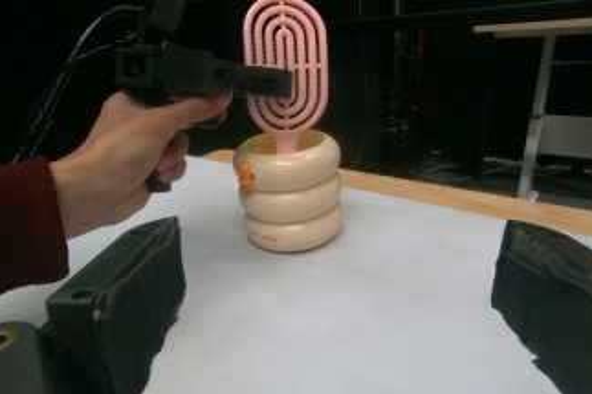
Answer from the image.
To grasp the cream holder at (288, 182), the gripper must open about 3.8 inches.
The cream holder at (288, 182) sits 13.8 inches from the camera.
